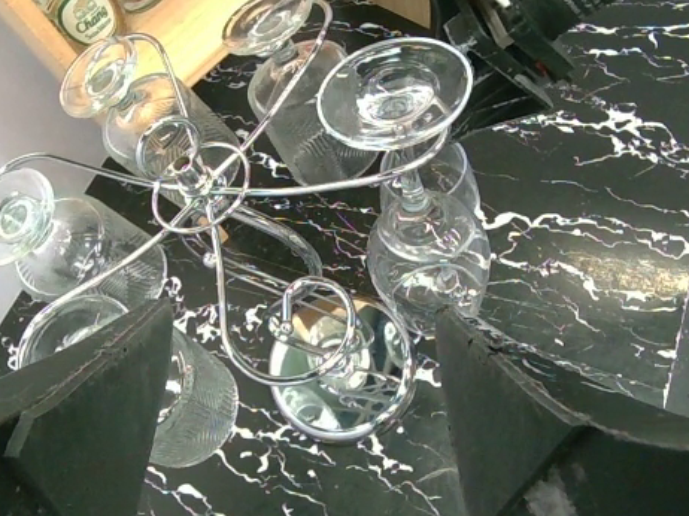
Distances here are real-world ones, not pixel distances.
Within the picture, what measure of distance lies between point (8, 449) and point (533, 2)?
0.32 meters

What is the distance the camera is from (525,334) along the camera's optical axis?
55.0 centimetres

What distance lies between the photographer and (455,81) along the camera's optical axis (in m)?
0.26

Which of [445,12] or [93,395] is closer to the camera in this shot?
[93,395]

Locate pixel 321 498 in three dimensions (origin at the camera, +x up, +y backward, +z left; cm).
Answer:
(-21.6, -52.6, 2.1)

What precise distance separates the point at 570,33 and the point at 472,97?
16.25 inches

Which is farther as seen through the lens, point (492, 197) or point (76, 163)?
point (76, 163)

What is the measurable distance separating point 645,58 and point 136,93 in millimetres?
566

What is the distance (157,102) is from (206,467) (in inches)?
14.50

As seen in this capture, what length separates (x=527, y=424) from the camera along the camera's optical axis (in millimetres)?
91

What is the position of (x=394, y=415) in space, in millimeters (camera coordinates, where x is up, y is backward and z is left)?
(-144, -542, -45)

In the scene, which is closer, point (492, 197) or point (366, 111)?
point (366, 111)

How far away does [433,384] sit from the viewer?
0.55 metres

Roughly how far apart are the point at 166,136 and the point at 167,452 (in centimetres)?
16.9

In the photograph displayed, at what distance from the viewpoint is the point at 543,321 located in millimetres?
552

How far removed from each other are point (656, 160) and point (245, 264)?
1.450ft

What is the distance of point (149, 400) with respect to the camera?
12.8 centimetres

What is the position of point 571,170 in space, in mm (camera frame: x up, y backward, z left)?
(91, -613, -235)

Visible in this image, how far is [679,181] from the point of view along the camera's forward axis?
0.58 meters

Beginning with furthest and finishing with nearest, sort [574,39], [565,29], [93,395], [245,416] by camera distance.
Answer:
[574,39], [245,416], [565,29], [93,395]

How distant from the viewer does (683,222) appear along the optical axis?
563 millimetres

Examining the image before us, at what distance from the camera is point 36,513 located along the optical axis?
0.07 meters

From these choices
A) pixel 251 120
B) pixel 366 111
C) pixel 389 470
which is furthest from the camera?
pixel 251 120
